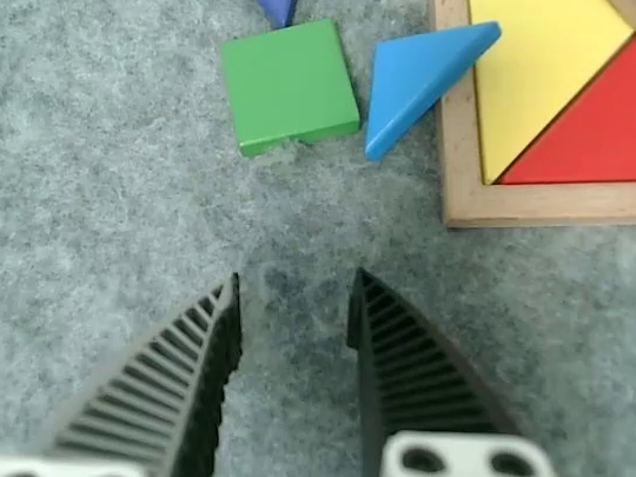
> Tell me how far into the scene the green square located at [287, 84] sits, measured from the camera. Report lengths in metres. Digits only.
0.153
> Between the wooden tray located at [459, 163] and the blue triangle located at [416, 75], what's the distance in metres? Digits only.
0.027
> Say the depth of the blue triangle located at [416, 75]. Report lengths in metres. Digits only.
0.148
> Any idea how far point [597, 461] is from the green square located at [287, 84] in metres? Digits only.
0.130
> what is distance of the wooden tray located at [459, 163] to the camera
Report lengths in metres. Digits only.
0.147
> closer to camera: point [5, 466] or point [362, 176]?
point [5, 466]
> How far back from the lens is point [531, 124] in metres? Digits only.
0.148
